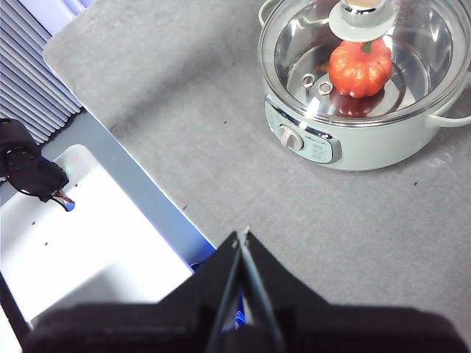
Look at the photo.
Determine the physical width of the knob at pixel (291, 140). Answer in inches. Digits only. 1.4
Can you estimate how far the knob at pixel (291, 140) is from the lid at pixel (427, 33) in inches? Digits only. 8.7
